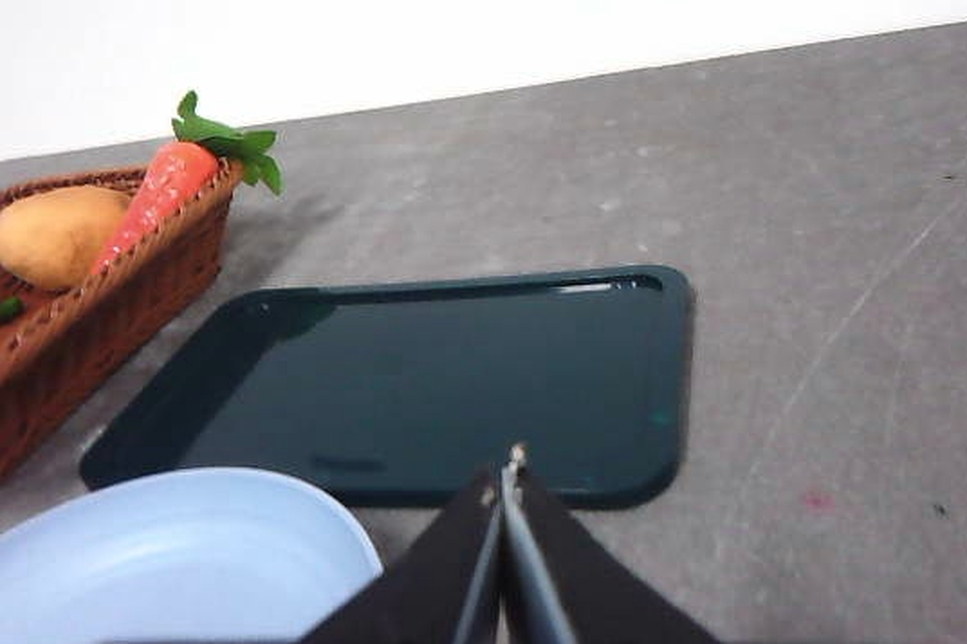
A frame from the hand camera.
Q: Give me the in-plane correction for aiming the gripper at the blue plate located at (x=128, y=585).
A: 14.1 centimeters to the left and 13.0 centimeters down, roughly.
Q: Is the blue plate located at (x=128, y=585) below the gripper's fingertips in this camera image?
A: Yes.
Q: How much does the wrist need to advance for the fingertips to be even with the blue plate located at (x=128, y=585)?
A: Roughly 13.9 centimeters.
